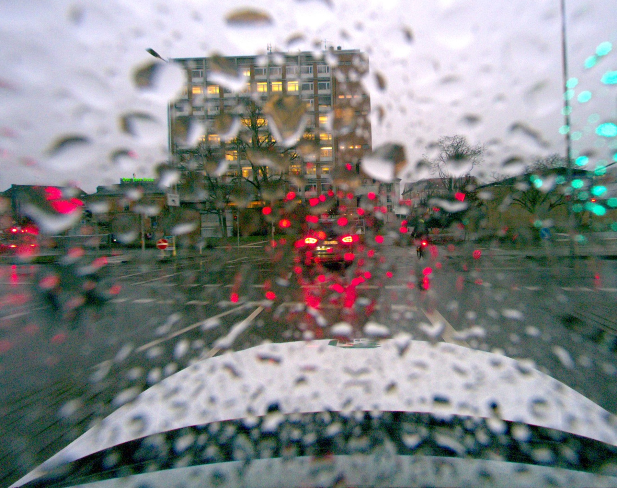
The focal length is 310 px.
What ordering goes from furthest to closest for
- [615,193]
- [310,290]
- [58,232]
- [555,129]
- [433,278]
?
[615,193] → [58,232] → [433,278] → [310,290] → [555,129]

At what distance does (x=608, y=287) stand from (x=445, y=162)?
52.9m

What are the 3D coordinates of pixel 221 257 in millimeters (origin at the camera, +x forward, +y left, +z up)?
(19832, 5089, -743)

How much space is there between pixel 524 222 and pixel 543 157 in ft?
40.7

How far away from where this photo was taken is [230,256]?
20.0 meters

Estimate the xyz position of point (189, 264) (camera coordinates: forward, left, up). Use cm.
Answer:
(1935, 671, -111)

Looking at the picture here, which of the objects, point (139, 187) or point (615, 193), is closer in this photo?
point (139, 187)

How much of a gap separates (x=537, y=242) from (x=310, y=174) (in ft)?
191

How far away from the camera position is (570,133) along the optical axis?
13.4 ft

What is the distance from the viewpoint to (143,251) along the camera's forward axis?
18545 millimetres

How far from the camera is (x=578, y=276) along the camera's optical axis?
1097 cm

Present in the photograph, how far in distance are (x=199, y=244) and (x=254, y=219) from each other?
114ft

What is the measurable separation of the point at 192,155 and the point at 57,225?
40.6 metres

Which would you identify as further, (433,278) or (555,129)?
(433,278)

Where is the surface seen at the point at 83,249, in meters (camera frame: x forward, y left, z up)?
(2.99, 1.90, -0.03)

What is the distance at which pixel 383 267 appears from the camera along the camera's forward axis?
414 inches

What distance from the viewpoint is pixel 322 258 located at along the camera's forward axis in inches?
416

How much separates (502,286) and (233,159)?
6793cm

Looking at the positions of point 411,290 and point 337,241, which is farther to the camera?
point 411,290

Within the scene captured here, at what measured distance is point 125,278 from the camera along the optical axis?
18.2m

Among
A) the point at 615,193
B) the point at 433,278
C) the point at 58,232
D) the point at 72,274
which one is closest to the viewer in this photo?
the point at 72,274

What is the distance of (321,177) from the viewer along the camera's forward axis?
6669 cm

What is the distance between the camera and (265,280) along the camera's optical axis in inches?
358
